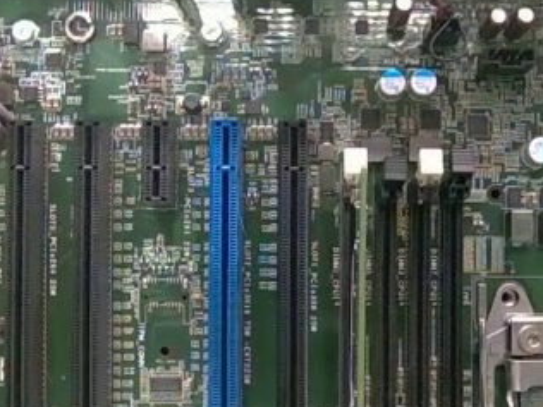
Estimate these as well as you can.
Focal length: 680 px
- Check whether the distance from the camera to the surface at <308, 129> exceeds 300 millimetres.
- No
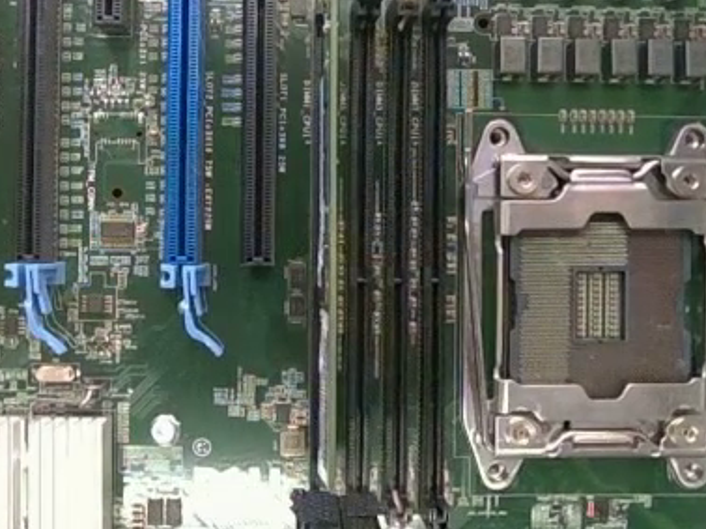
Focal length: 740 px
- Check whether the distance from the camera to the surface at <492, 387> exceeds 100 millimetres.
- Yes
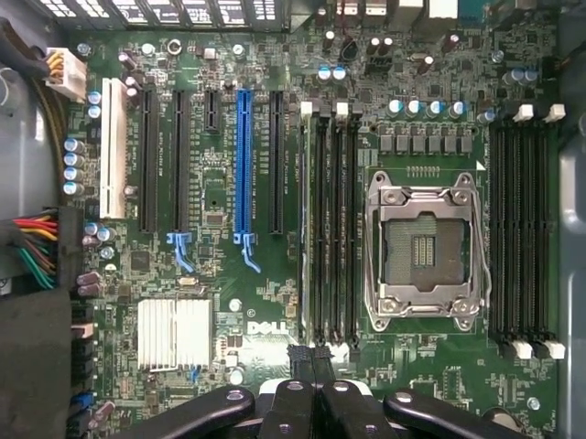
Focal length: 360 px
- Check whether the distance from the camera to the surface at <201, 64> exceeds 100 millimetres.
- Yes
